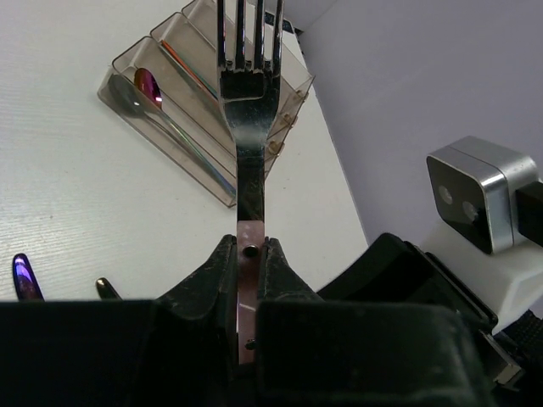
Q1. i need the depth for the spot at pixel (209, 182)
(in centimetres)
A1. 46.8 cm

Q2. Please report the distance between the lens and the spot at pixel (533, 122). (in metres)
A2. 0.524 m

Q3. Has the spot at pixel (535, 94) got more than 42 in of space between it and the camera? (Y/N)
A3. N

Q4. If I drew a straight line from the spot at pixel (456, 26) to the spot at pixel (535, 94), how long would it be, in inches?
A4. 7.1 in

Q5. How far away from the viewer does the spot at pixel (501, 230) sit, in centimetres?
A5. 14.0 cm

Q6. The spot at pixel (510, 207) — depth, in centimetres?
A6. 13.5 cm

